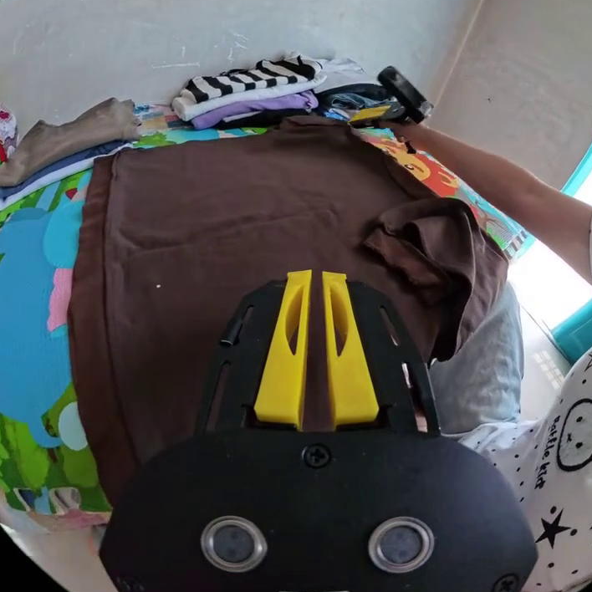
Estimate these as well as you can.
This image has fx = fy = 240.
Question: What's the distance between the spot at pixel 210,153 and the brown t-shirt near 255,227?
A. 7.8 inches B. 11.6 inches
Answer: B.

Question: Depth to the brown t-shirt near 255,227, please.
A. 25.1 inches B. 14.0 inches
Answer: B.

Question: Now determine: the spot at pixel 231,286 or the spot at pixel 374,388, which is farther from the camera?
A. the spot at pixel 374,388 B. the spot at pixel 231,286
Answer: B.

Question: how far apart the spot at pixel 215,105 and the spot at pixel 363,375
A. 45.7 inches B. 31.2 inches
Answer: B.

